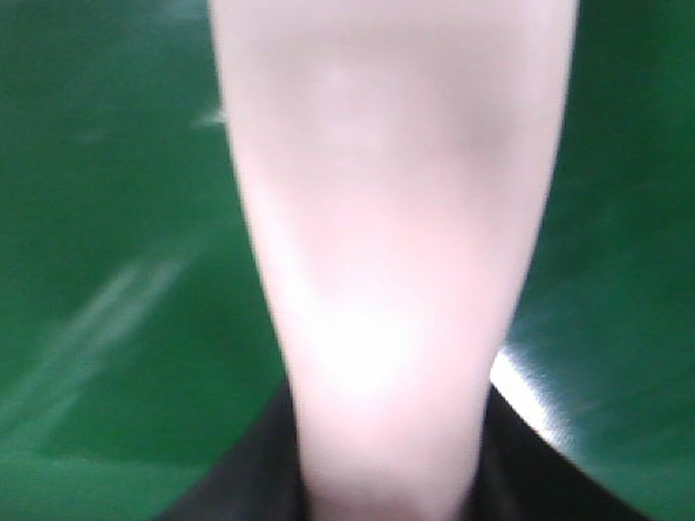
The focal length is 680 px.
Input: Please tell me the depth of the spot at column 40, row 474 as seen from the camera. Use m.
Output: The spot at column 40, row 474 sits about 0.210 meters away.
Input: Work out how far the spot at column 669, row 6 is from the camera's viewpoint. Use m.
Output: Around 0.126 meters.
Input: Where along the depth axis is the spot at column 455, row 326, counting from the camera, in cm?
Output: 8.2 centimeters or so.
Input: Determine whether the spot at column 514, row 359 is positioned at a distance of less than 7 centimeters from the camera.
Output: No.
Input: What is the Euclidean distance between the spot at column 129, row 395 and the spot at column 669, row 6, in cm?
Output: It comes to 16.6 centimeters.
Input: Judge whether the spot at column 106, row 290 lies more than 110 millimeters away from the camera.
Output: Yes.
